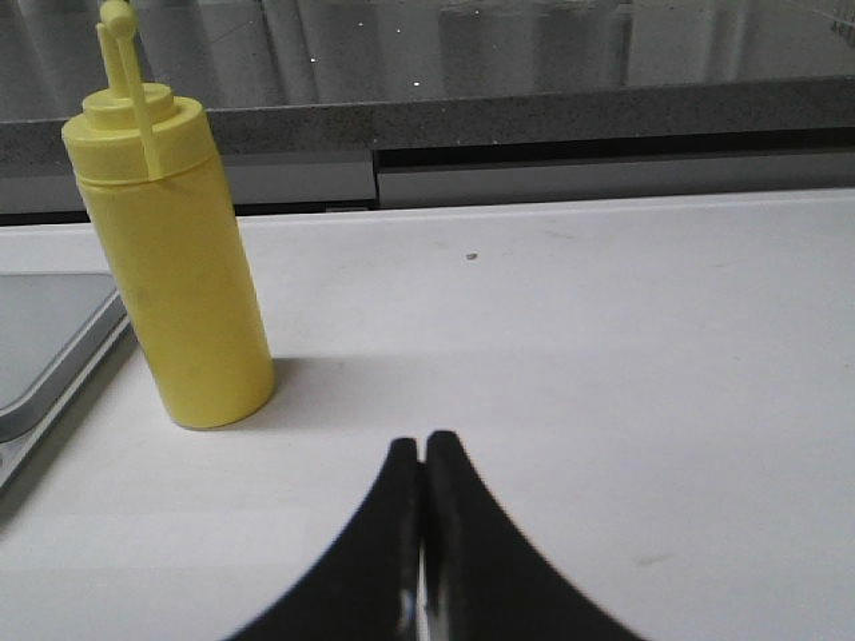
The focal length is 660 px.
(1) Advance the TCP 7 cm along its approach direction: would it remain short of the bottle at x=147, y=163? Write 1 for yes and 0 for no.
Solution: 1
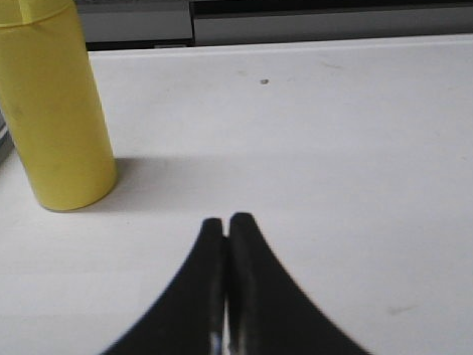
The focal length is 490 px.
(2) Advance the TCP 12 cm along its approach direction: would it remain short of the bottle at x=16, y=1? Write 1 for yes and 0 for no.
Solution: 1
